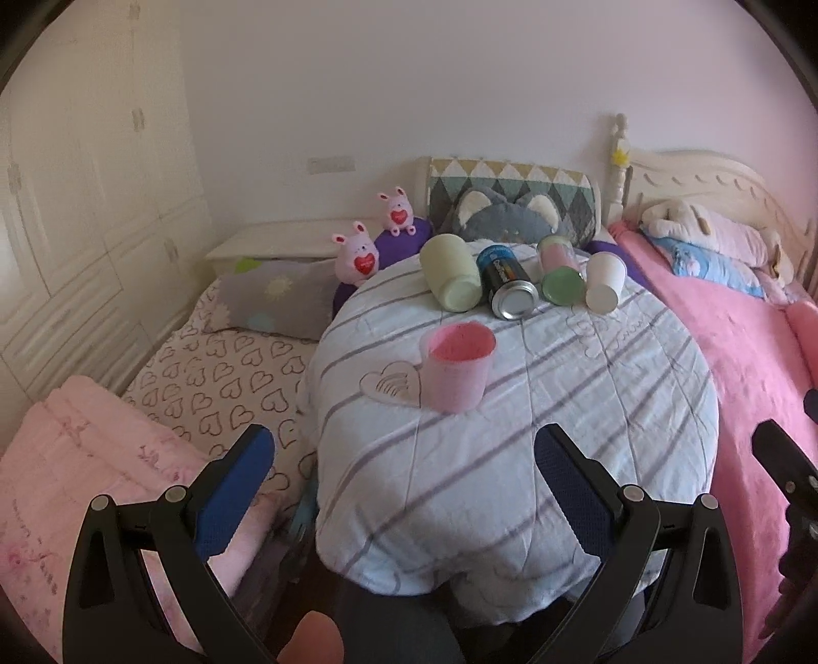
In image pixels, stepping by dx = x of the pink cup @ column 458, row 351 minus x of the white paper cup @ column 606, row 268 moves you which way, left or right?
Left
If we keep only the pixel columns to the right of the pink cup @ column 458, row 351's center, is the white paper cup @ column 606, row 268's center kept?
Yes
